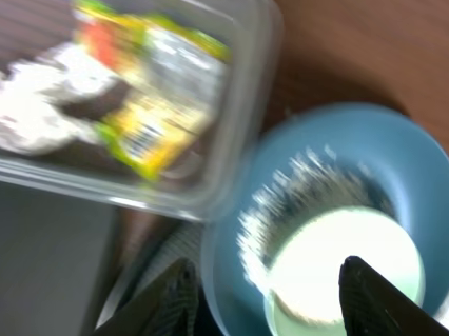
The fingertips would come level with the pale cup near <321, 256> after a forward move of 12 centimeters.
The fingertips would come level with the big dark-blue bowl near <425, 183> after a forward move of 16 centimeters.
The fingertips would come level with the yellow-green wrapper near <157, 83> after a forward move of 15 centimeters.
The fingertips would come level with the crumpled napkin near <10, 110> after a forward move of 14 centimeters.
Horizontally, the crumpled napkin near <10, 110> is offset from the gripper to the left.
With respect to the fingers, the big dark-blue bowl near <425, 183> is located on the right.
